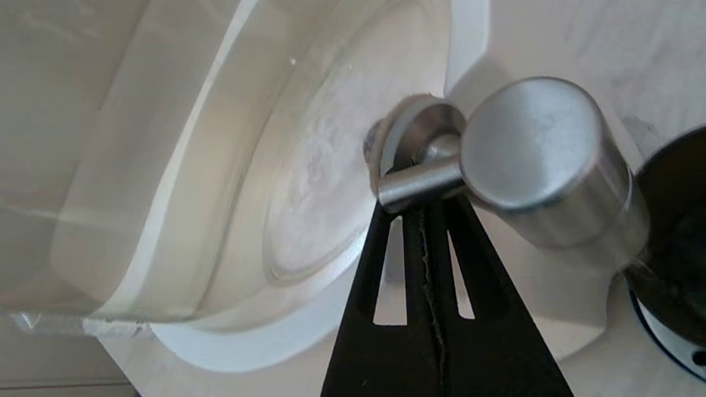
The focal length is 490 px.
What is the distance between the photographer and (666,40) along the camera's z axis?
0.325 meters

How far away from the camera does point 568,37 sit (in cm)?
37.5

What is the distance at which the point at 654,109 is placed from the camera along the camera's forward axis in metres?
0.317

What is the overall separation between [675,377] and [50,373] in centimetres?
120.8

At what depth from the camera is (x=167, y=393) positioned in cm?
58.9

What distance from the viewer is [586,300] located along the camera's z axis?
0.250m

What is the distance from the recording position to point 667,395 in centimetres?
26.7

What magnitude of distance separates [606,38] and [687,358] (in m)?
0.235

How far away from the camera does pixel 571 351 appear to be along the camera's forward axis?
0.935 ft

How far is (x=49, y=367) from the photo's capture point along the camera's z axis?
3.552 ft

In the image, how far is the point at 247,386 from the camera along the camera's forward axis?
0.500 m

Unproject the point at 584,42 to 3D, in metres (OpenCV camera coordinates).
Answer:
(0.176, -0.119, 0.366)

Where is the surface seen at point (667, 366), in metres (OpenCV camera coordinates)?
(0.178, 0.095, 0.271)

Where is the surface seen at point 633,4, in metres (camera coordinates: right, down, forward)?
(0.205, -0.142, 0.348)

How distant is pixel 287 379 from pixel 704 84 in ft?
1.346
